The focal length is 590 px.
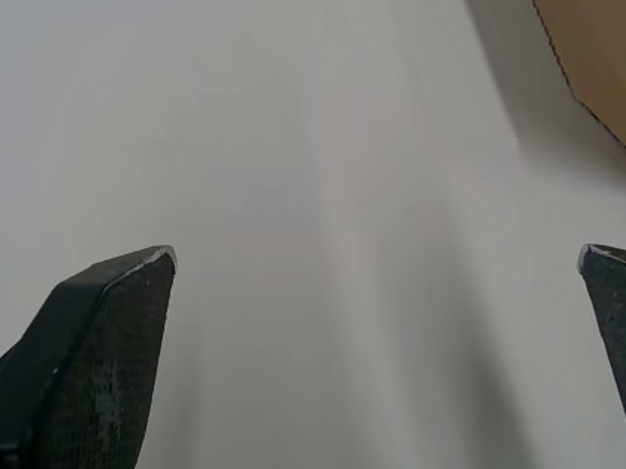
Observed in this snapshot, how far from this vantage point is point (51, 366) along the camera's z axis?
62mm

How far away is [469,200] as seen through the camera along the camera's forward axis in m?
0.17

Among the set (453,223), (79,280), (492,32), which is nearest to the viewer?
(79,280)

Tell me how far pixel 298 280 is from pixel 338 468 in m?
0.05

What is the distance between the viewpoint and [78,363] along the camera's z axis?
0.212 ft

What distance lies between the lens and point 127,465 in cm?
7.8

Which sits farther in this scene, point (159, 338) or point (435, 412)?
point (435, 412)

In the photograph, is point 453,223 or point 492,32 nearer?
point 453,223

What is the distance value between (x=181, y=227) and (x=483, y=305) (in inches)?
3.56

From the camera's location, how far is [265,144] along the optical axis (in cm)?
19.2

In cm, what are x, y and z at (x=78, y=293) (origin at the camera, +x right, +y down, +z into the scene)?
(-2.9, 0.7, 7.4)

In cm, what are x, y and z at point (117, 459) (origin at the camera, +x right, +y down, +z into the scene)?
(-2.4, 2.8, 7.4)

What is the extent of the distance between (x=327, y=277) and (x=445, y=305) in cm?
3.3

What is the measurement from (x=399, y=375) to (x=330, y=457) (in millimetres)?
26

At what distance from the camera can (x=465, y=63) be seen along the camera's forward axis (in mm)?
201

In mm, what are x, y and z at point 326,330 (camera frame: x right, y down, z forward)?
(4, 26, 159)

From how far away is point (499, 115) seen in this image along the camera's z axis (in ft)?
0.62

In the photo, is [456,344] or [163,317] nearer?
[163,317]

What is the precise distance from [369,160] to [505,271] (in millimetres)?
54

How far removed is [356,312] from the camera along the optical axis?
0.16m

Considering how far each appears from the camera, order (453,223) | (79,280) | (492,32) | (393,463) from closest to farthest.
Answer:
(79,280) → (393,463) → (453,223) → (492,32)

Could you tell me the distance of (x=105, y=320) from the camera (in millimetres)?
72
